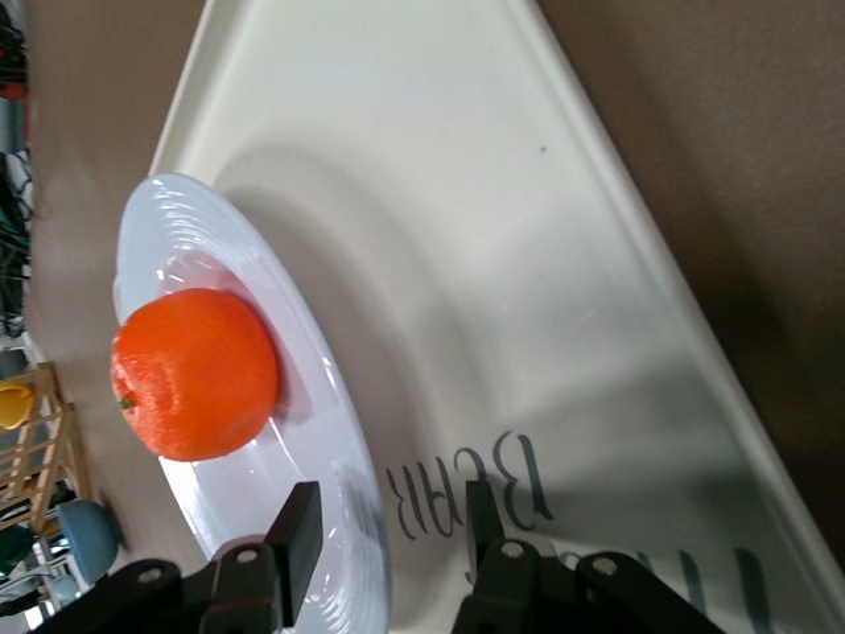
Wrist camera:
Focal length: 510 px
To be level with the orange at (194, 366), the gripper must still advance 3.7 centimeters.
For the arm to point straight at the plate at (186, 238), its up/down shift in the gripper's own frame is 8.7 centimeters up.
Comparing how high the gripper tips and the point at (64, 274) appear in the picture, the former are lower.
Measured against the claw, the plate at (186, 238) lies left.
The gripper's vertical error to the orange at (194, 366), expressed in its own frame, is 3.8 centimeters up.
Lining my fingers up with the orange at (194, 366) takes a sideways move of 7.8 centimeters left.
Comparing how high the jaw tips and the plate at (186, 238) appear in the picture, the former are lower.
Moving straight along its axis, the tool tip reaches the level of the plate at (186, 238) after 5.4 centimeters.
